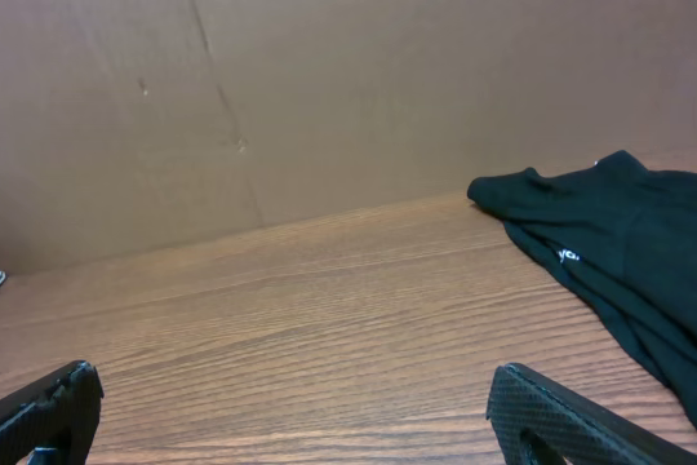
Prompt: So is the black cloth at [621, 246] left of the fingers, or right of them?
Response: right

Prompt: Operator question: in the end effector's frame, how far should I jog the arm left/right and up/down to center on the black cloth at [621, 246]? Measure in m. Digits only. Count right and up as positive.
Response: (0.289, -0.094)

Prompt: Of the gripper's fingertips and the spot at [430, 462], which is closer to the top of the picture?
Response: the gripper's fingertips

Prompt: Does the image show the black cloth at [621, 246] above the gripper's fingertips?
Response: yes

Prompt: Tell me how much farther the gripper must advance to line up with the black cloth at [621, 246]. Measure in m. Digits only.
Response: 0.260

